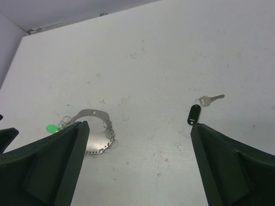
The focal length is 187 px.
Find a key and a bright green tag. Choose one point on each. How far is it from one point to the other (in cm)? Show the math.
Key: at (205, 101), depth ~ 41.1 cm
Bright green tag: at (52, 128), depth ~ 55.5 cm
Offset across the image ~ 41.7 cm
Depth offset = 55.5 - 41.1 = 14.4 cm
Distance = sqrt(offset across the image**2 + depth offset**2) = sqrt(41.7**2 + 14.4**2) = 44.1 cm
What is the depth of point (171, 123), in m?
0.420
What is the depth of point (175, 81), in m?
0.460
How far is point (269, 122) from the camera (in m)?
0.348
